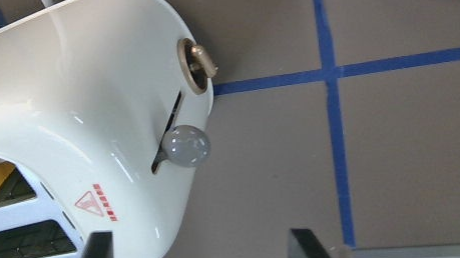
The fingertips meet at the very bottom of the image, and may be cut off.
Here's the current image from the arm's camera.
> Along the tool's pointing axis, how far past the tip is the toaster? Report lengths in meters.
0.072
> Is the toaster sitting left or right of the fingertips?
left
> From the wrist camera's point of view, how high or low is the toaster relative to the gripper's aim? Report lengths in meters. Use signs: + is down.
-0.049
